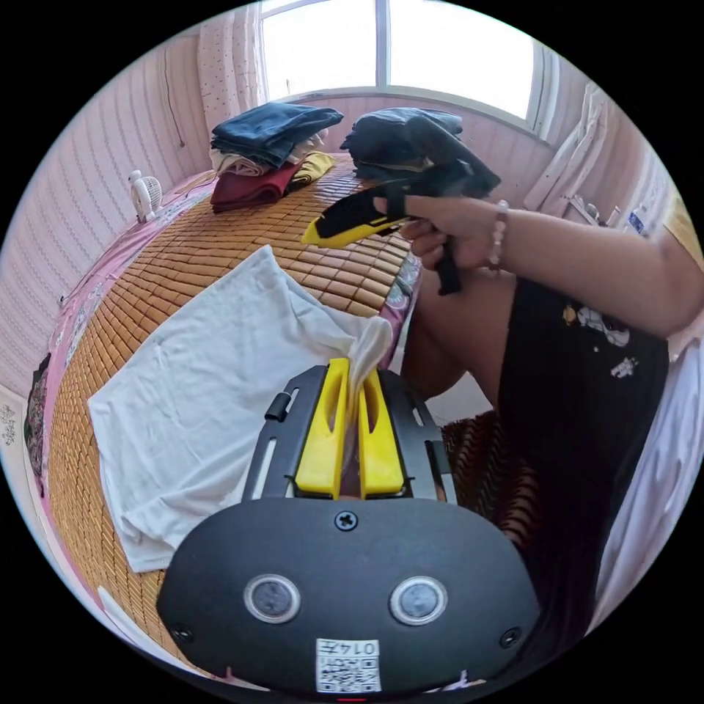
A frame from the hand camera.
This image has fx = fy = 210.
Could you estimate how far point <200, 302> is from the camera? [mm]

The camera is 299 mm from point <200, 302>.

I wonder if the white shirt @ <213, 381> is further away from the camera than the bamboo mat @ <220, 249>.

No

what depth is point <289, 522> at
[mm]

Its depth is about 43 mm.

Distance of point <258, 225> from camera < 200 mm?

No

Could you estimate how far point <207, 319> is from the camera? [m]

Estimated at 0.28 m.

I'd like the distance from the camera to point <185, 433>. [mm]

That's 211 mm.

